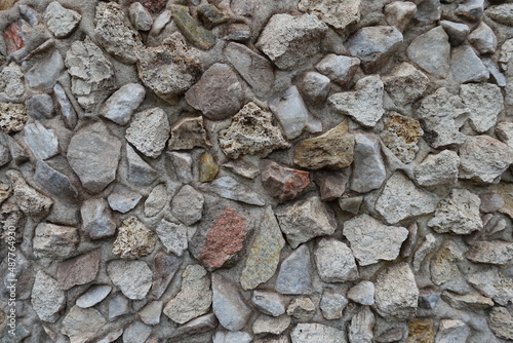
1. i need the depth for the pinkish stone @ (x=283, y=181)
~49.1 centimeters
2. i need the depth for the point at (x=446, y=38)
~51.6 centimeters
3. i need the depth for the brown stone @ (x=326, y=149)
~49.3 centimeters
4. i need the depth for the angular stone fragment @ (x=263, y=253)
~50.5 centimeters
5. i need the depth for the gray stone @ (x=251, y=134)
~49.2 centimeters
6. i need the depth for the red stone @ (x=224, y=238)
~49.8 centimeters
